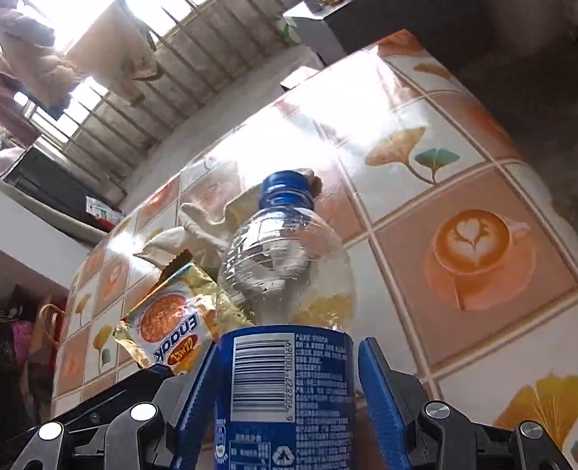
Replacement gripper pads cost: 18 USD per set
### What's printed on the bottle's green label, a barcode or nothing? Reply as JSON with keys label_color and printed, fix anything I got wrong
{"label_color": "blue", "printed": "barcode"}

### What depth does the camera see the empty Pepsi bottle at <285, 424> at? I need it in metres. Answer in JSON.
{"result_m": 0.106}

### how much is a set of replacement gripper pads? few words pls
18 USD per set

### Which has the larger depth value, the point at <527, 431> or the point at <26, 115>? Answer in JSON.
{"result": "point at <26, 115>"}

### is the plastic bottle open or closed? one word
Closed

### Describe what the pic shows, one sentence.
A gripper is positioned at a plastic bottle on a tile-patterned surface, with a crumpled wrapper beside it.

